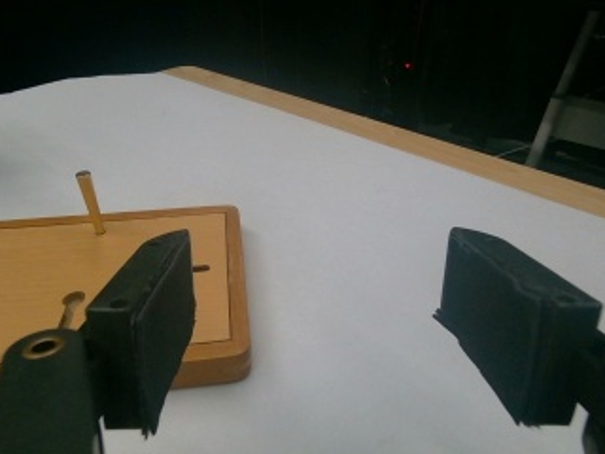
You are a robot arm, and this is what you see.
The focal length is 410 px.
how much further back is the point at x=176, y=182 compared to the point at x=293, y=333
(in centimetres) Digits only. -> 11.8
Distance of the point at x=93, y=347 from the lens? (in centimetres) Digits only. -> 6.7
The point at x=176, y=182 to the point at x=293, y=333, how far? (in centimetres) Digits only. -> 17.9
Is the point at x=314, y=364 nearer the camera than the point at x=16, y=95, or is it the reverse? -> point at x=314, y=364
Distance from the point at x=93, y=347 to the point at x=314, y=364? (in centimetres) Digits only. -> 14.7
Could you tell me how far apart the point at x=326, y=184 and the point at x=244, y=167 really are? (in centimetres) Digits only. -> 7.4
Where along the depth axis is the point at x=244, y=167, counting from the camera? (in centimetres) Digits only. -> 35.9
